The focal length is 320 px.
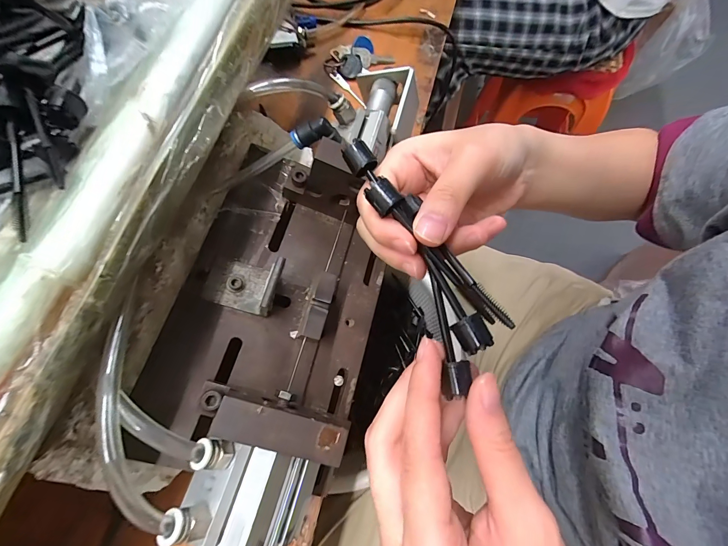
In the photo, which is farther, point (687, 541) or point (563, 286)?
point (563, 286)

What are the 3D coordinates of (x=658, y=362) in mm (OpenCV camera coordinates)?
(175, 53, 189)

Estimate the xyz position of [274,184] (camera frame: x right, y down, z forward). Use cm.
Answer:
(-7.7, -7.6, 27.6)

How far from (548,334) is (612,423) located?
19.1 centimetres

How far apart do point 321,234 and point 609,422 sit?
0.243 m

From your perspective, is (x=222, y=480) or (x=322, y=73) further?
(x=322, y=73)

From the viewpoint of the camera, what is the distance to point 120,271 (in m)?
0.156

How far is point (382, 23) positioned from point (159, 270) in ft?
1.364

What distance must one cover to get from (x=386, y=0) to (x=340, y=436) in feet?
1.776

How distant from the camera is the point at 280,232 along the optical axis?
0.269 m

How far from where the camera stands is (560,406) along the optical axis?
291 mm

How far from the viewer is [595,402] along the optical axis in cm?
20.7

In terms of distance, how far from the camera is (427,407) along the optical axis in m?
0.127

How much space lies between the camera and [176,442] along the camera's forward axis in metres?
0.155

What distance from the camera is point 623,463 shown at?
0.189m

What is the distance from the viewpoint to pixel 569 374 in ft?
0.969

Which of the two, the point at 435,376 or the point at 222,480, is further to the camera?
the point at 222,480

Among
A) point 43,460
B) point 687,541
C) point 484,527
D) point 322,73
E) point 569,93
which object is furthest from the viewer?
point 569,93

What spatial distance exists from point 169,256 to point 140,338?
6.3cm

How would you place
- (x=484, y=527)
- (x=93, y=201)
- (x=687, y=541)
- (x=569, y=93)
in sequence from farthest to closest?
(x=569, y=93), (x=687, y=541), (x=93, y=201), (x=484, y=527)

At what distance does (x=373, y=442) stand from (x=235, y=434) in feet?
0.244

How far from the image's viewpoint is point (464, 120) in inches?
50.18

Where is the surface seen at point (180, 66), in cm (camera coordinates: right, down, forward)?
(-10.5, -11.9, 18.3)
